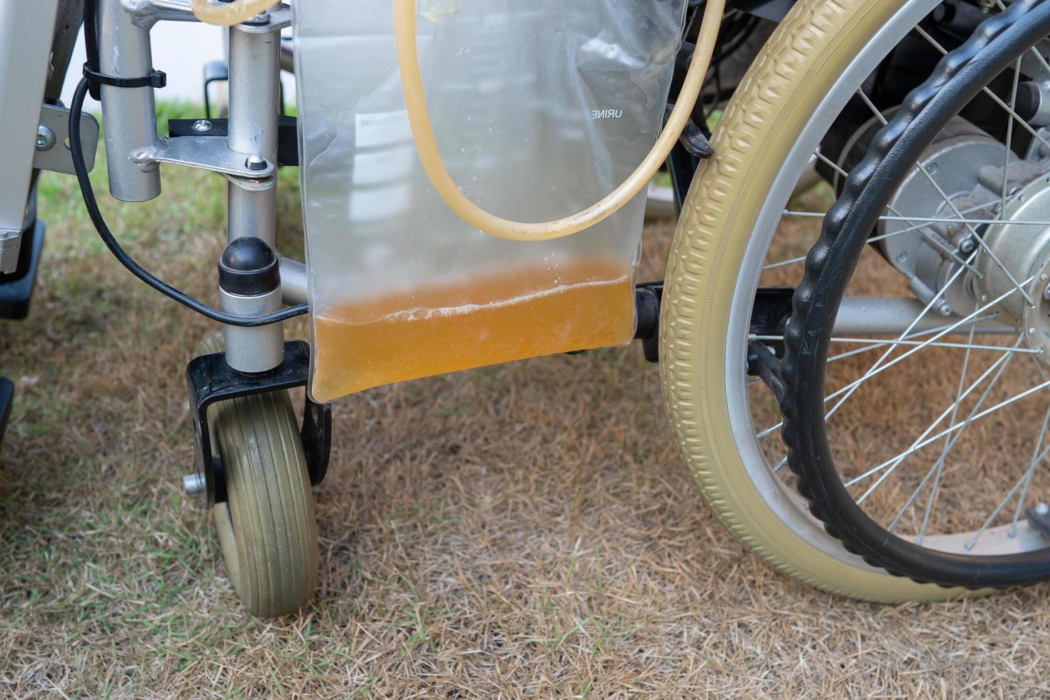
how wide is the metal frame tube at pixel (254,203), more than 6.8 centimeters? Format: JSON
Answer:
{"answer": false}
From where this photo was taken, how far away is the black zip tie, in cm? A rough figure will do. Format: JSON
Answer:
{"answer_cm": 86}
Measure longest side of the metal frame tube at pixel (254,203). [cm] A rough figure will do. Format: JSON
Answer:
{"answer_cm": 21}
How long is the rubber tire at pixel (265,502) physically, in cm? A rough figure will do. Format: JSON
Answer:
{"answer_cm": 20}
